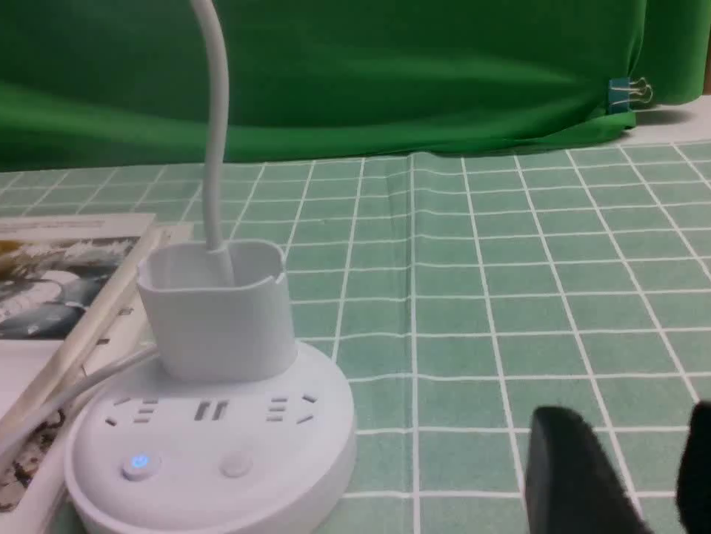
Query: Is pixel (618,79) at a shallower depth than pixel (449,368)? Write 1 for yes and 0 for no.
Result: 0
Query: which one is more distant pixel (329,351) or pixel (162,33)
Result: pixel (162,33)
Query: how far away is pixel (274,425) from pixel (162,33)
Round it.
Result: about 44 centimeters
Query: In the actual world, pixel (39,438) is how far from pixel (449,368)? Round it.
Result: about 22 centimeters
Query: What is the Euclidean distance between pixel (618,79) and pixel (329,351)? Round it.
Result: about 41 centimeters
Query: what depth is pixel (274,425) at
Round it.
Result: about 31 centimeters
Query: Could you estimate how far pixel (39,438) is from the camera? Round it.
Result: about 35 centimeters
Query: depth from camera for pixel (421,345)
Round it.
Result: about 40 centimeters
